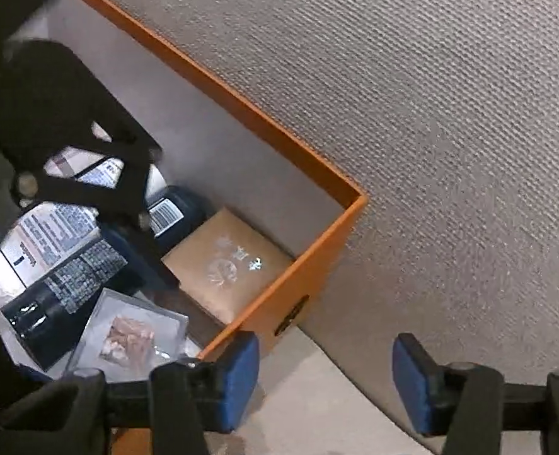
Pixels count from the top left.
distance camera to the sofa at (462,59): 18.1 centimetres.
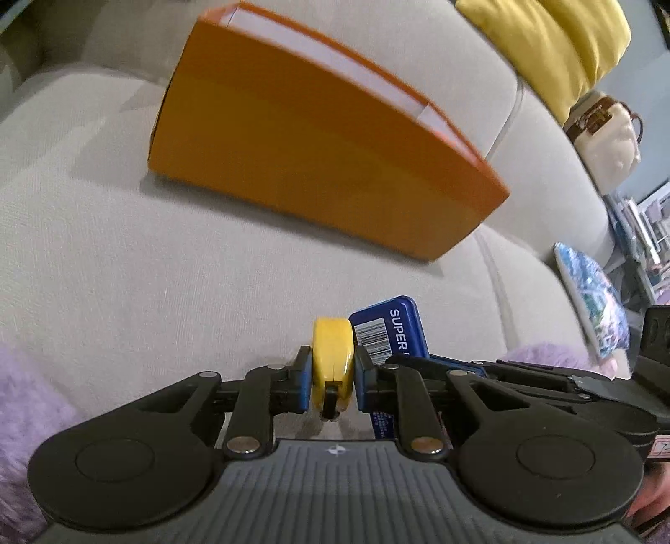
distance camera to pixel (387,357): 17.7 centimetres.
